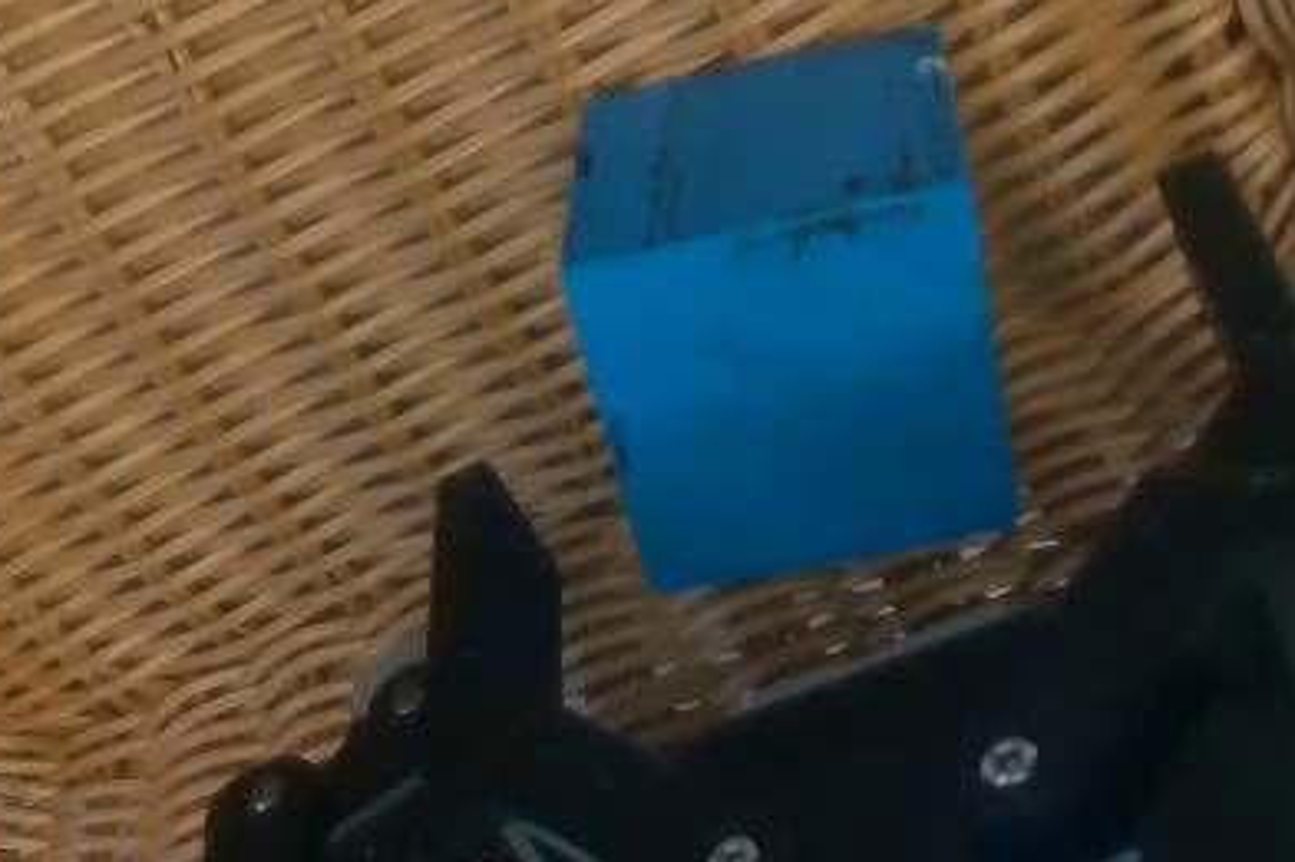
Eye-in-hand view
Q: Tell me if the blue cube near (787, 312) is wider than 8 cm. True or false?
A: false
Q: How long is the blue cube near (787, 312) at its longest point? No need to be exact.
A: 7 cm
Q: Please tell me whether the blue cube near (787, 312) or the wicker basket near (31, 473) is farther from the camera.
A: the wicker basket
